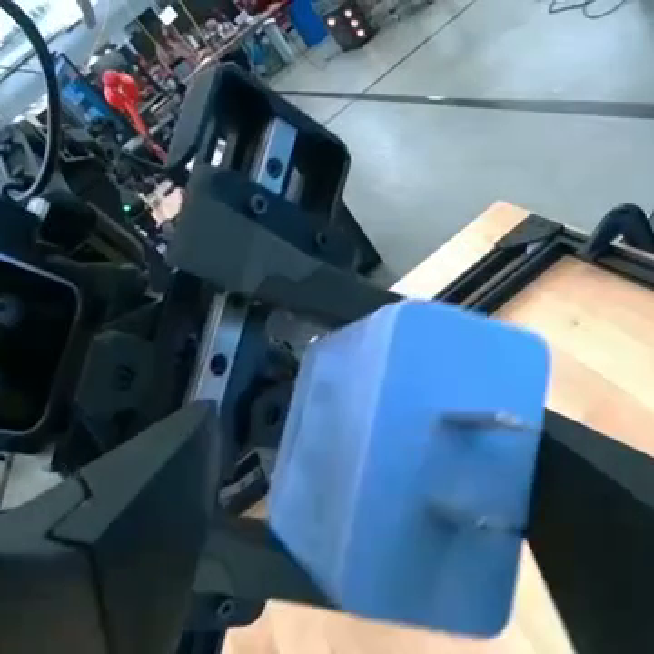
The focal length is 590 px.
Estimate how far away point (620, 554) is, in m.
0.07
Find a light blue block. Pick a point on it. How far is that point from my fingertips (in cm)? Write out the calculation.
Where the fingertips would meet: pixel (366, 424), depth ≈ 10.9 cm
Light blue block: pixel (398, 502), depth ≈ 8.2 cm
Ahead = object depth - fingertip depth = 8.2 - 10.9 = -2.7 cm
Right of the fingertips ≈ 0.2 cm
Down from the fingertips ≈ 0.6 cm
Straight-line distance = √(ahead² + right² + down²) = √((-2.7)² + 0.2² + 0.6²) = 2.8 cm
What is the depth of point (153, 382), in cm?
16.4
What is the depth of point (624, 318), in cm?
55.5
